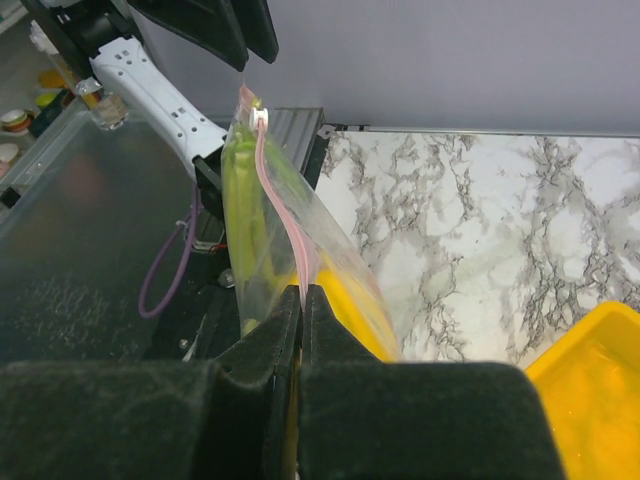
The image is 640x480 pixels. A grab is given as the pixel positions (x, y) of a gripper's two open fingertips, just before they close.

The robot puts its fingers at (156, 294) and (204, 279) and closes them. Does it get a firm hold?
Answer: Yes

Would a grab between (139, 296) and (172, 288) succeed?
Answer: No

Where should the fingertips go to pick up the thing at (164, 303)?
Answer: [[164, 292], [197, 280]]

